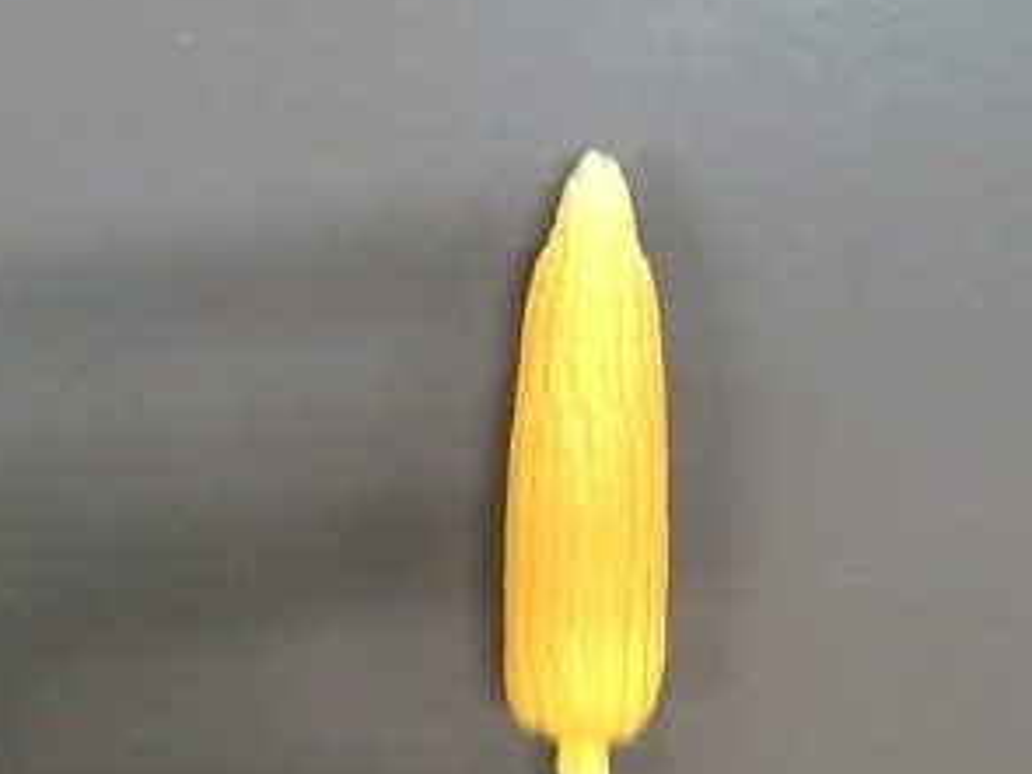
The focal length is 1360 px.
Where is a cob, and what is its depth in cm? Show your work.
Position in the image: (585, 481)
Endpoints: (505, 486), (669, 486)
Size in the image = 669 - 505 = 164 px
True size: about 4.9 cm
Depth = focal length * true size / size in the image = 1360 * 4.9 / 164 = 40.6 cm
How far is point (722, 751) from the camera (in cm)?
45.3
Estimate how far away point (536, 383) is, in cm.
39.6
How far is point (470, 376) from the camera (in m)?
0.428
